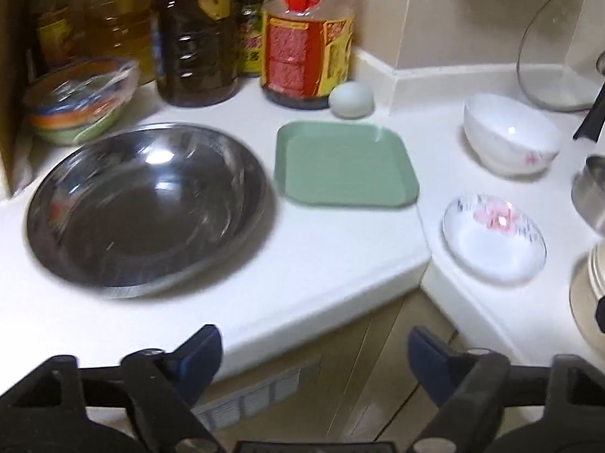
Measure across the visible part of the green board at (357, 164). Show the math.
Real size ≈ 14.3 cm
Endpoints: (275, 161), (412, 167)
Size in pixels = √((412 − 275)² + (167 − 161)²) = 137 px
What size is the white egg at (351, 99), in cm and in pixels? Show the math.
Real size ≈ 4.6 cm
Endpoints: (348, 81), (354, 118)
Size in pixels = √((354 − 348)² + (118 − 81)²) = 37 px
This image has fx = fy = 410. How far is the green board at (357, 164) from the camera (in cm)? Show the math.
Distance from the camera = focal length × real size ÷ size in pixels = 410 × 14.3 ÷ 137 = 42.8 cm
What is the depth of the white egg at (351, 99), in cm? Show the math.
Distance from the camera = focal length × real size ÷ size in pixels = 410 × 4.6 ÷ 37 = 51.0 cm
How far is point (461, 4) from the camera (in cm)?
44.8
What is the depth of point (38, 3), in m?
0.379
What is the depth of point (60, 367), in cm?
8.0
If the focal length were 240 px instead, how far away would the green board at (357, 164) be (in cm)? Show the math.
Distance from the camera = focal length × real size ÷ size in pixels = 240 × 14.3 ÷ 137 = 25.1 cm
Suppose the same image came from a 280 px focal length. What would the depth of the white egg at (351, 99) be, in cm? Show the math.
Distance from the camera = focal length × real size ÷ size in pixels = 280 × 4.6 ÷ 37 = 34.8 cm
